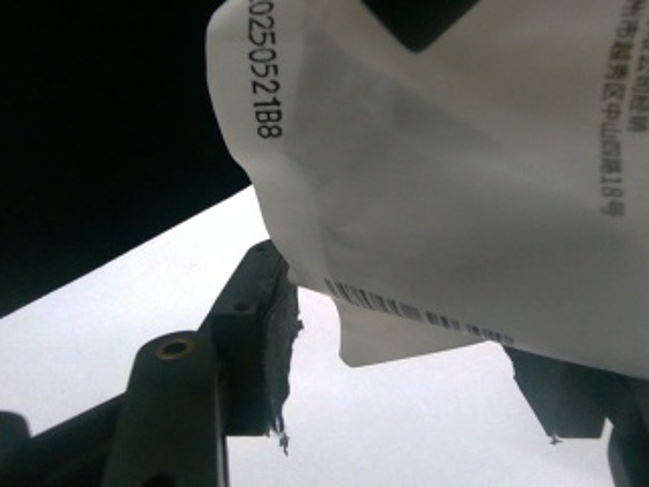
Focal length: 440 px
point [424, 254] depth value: 64 millimeters
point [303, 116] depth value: 66 millimeters
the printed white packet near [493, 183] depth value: 57 millimeters
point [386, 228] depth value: 65 millimeters
